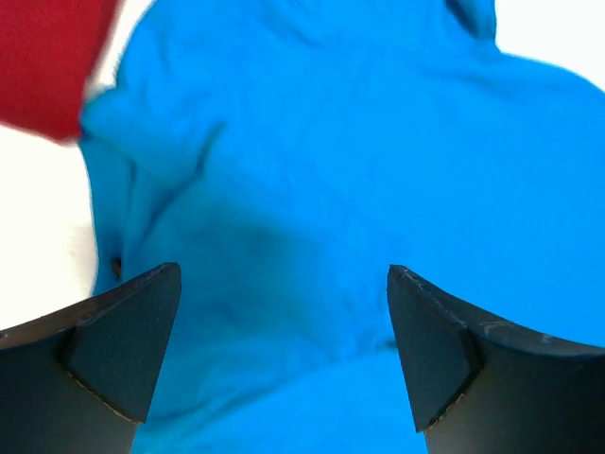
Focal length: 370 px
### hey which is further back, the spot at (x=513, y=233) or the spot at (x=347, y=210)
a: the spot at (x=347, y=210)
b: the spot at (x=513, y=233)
b

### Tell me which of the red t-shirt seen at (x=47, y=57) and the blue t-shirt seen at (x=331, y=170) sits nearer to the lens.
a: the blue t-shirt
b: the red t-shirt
b

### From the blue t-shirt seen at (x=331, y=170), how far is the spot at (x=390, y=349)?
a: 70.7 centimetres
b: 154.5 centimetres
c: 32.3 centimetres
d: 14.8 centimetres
d

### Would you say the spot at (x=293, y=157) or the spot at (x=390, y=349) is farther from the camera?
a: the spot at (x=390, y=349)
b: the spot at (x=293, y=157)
a

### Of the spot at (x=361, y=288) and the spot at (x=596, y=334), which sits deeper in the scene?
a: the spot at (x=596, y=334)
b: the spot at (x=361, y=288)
a

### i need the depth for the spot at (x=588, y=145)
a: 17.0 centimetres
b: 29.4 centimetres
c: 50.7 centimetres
b

